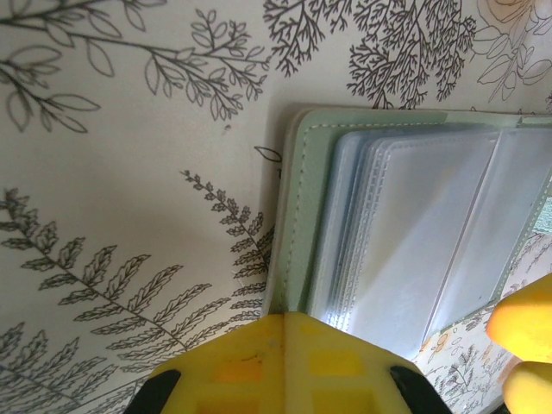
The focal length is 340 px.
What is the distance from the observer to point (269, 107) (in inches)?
2.77

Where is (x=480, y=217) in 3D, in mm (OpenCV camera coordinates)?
(78, 4, 129)

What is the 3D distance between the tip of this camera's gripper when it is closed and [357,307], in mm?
23

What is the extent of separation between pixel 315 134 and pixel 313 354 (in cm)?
4.8

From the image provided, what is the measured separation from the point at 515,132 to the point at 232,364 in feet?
0.405

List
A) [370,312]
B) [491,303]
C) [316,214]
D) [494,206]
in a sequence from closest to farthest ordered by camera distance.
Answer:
[316,214] < [370,312] < [494,206] < [491,303]

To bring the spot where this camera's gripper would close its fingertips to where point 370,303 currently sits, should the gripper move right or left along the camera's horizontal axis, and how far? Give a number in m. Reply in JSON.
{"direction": "right", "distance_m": 0.026}

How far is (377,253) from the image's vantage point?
0.094 m

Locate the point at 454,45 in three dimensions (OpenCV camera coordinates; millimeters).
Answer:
(50, -46, 94)

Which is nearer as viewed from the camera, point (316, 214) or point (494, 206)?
point (316, 214)

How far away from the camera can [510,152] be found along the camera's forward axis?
123 millimetres

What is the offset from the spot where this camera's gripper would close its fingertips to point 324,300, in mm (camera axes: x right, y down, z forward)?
(11, -8, 0)

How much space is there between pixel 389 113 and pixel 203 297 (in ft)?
0.218

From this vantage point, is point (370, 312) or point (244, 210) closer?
point (244, 210)

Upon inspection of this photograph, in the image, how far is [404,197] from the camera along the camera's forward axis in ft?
0.297

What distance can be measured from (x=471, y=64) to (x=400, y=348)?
104mm

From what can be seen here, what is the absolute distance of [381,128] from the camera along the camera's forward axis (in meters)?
0.086

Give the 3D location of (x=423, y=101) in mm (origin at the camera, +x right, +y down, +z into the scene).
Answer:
(42, -31, 97)

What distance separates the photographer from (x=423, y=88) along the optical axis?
94mm

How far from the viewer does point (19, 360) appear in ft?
0.206

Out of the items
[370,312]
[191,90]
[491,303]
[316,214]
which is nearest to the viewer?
[191,90]

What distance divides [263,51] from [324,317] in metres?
0.071

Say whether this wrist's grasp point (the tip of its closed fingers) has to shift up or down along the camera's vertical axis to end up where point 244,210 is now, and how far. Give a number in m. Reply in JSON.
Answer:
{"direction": "up", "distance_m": 0.034}

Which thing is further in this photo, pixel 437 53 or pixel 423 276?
pixel 423 276

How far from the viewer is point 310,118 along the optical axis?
72 millimetres

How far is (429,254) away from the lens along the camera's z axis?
0.113m

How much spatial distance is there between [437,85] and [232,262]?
0.077m
